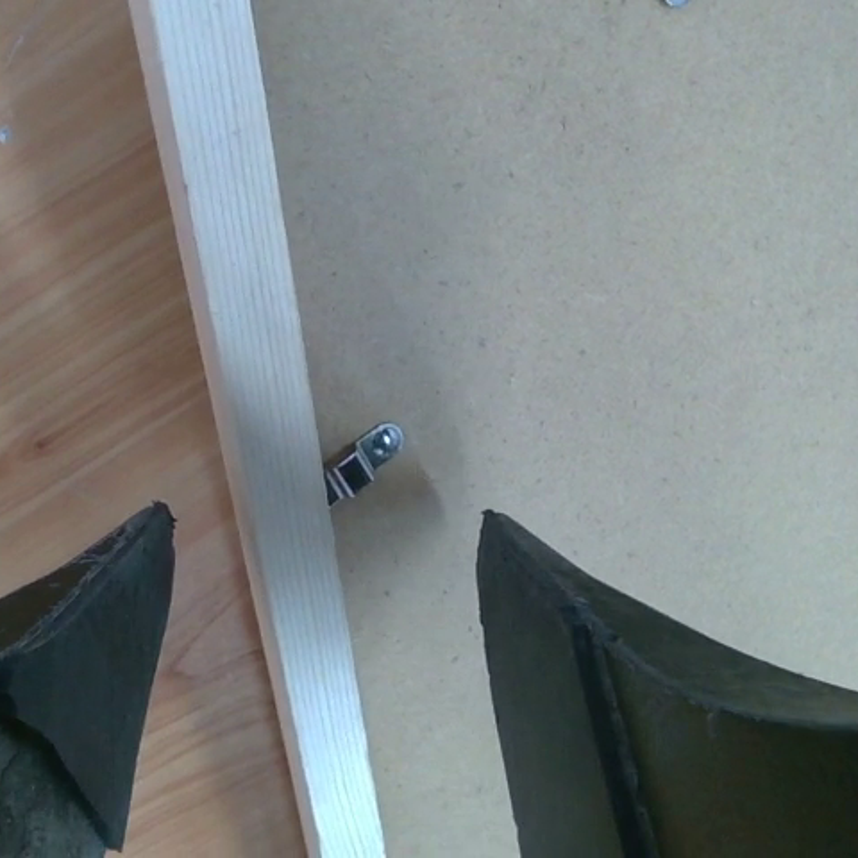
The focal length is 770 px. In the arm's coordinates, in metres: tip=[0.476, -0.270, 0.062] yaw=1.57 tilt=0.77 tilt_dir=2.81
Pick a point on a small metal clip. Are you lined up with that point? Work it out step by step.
Small metal clip: pixel (370, 451)
Going straight down, the gripper lands at: (270, 477)
Error right in the image: about 0.023 m
Error up in the image: about 0.007 m
Image right, in the arm's axes = (cos(yaw), sin(yaw)) = (cos(1.57), sin(1.57)) = (0.001, 1.000)
Image up, in the arm's axes = (-sin(yaw), cos(yaw)) = (-1.000, 0.001)
Move = error right * image right + error up * image up = 0.023 * (0.001, 1.000) + 0.007 * (-1.000, 0.001) = (-0.007, 0.023) m
Goal = tip + move = (0.476, -0.270) + (-0.007, 0.023) = (0.469, -0.247) m
Length of the move = sqrt((-0.007)^2 + 0.023^2) = 0.024 m
Lined up (within 0.02 m)? 0.024 >= 0.02, so no
